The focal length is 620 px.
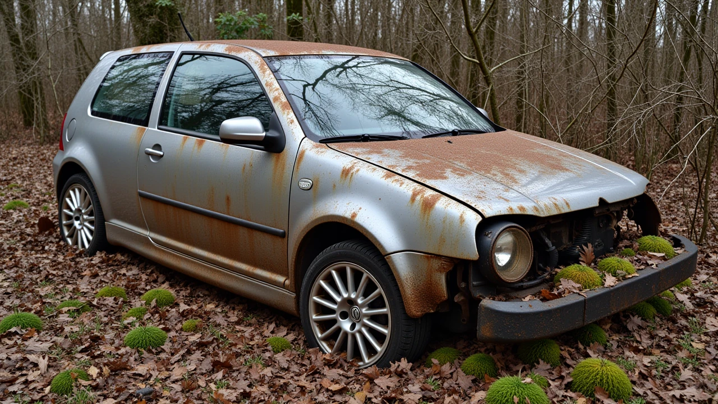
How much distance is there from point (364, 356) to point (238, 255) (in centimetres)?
123

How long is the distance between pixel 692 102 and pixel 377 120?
5.91 meters

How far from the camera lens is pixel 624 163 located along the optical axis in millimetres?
11398

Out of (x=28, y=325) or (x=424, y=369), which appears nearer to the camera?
(x=424, y=369)

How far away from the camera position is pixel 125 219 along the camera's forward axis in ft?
17.4

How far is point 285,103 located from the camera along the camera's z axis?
3992 mm

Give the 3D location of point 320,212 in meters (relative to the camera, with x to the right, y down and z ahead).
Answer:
(-0.23, 0.06, 3.60)

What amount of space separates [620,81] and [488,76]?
519 centimetres

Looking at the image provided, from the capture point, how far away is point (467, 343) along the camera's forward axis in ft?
12.1

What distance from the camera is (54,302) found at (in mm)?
4867

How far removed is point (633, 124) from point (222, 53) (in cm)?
359

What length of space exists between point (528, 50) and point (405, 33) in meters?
3.48

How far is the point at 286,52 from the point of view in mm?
4473

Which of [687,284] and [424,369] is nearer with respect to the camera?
[424,369]

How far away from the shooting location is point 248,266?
4215 mm

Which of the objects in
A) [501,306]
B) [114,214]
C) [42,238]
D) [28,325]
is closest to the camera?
[501,306]

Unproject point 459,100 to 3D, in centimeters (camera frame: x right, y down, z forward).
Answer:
(79, -80, 487)

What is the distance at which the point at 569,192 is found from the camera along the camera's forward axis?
11.2 feet

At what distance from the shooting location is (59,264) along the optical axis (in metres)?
5.73

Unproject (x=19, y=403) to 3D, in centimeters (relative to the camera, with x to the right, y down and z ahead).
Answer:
(-178, 106, 327)

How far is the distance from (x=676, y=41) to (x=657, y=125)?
1.26 m

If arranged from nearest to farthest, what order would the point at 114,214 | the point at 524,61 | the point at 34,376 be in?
1. the point at 34,376
2. the point at 114,214
3. the point at 524,61

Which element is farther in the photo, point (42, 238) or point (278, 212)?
point (42, 238)
